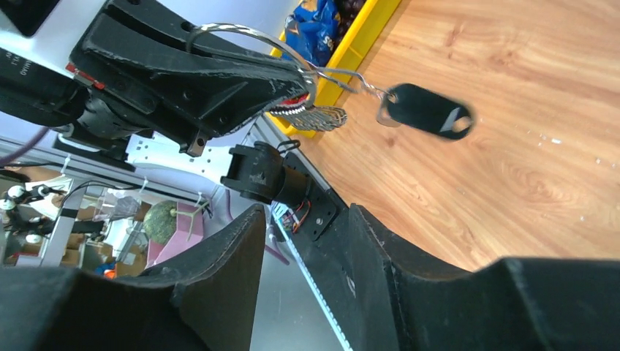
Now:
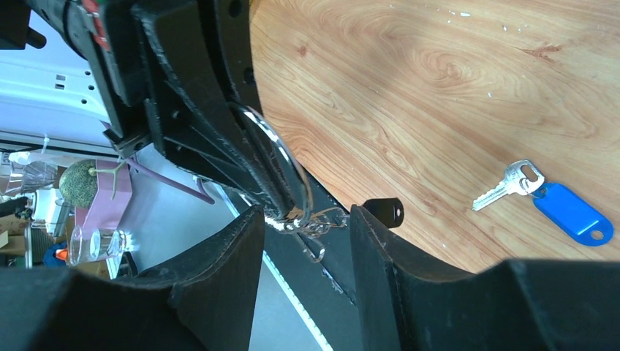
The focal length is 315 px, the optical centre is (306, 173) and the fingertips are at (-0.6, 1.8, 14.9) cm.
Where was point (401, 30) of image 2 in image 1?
[490, 142]
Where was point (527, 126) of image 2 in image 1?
out of view
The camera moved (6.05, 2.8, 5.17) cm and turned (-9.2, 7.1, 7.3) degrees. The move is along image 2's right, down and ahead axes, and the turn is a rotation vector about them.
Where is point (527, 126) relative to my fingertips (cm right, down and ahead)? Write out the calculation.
Match in image 1: out of view, so can't triangulate
Estimated depth: about 23.3 cm
Right of the camera: about 16.5 cm
Down from the camera: about -3.5 cm
Offset = (right, down, depth) - fingertips = (16.5, -3.5, 23.3) - (-0.6, 1.8, 14.9) = (17.1, -5.3, 8.4) cm
Between the fingers? no
